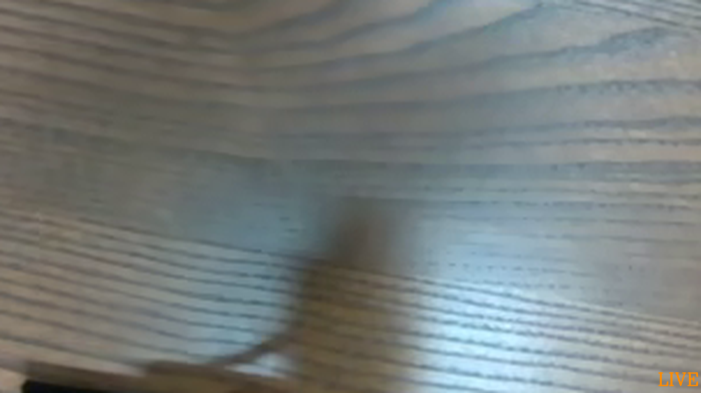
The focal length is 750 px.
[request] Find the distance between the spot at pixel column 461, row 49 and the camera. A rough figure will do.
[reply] 290 millimeters
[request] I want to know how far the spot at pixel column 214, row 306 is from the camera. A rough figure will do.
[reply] 336 millimeters
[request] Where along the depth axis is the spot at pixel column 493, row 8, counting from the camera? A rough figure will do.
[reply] 283 millimeters
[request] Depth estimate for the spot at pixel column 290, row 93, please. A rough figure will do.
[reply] 300 millimeters
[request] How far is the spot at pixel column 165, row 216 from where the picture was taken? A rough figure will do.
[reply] 323 millimeters
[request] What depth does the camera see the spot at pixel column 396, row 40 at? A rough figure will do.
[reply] 290 millimeters
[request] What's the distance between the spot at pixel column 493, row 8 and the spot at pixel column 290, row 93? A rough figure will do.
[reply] 85 millimeters
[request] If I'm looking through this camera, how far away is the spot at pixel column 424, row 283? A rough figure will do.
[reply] 326 millimeters
